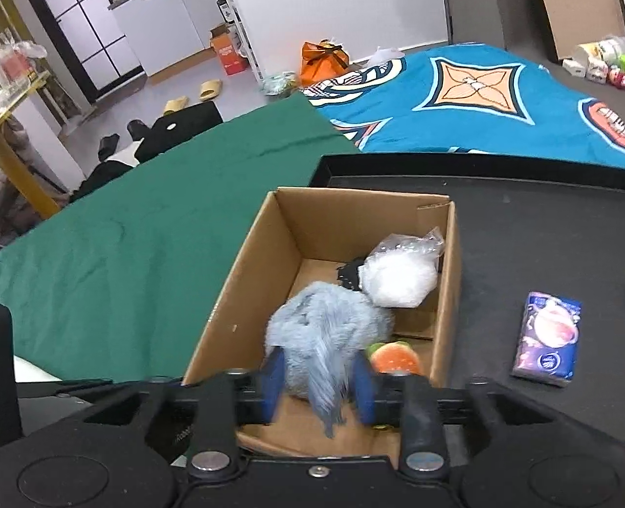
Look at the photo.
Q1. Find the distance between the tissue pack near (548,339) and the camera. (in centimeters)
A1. 23.8 cm.

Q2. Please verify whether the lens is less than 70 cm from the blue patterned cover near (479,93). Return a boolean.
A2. True

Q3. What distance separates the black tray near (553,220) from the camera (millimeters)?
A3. 317 mm.

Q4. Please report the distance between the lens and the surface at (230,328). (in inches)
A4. 10.1 in.

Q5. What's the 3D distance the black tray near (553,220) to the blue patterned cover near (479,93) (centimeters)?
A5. 27.7 cm.

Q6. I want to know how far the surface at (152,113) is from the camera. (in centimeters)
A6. 200.6 cm.

